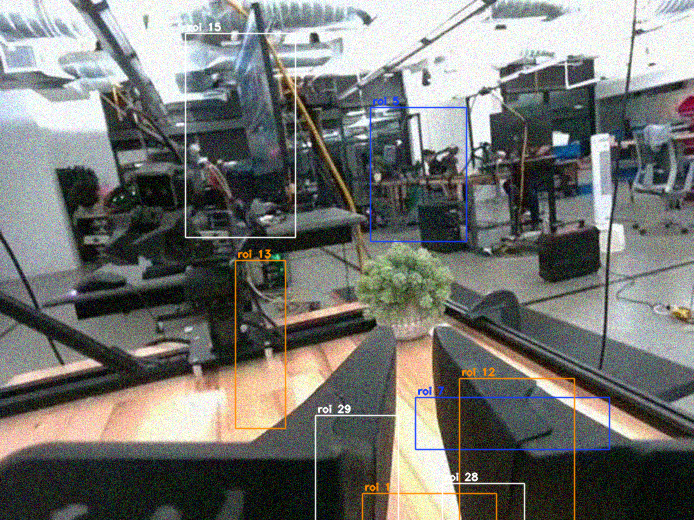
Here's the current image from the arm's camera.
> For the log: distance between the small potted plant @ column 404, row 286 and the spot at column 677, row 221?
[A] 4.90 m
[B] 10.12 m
A
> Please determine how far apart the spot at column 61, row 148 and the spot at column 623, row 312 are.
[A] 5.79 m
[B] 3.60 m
A
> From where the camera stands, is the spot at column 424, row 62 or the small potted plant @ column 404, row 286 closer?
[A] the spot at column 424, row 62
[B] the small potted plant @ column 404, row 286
B
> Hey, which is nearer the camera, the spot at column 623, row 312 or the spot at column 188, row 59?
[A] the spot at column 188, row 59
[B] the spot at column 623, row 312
B
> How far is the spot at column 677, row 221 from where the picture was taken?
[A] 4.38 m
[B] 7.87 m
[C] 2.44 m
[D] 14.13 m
A
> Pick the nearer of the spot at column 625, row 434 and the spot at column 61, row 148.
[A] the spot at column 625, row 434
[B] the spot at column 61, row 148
A
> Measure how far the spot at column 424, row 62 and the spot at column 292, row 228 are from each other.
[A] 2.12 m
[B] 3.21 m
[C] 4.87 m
C
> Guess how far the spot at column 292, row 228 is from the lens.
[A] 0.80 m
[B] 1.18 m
B
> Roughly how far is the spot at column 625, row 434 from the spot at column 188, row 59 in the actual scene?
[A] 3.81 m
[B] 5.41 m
B
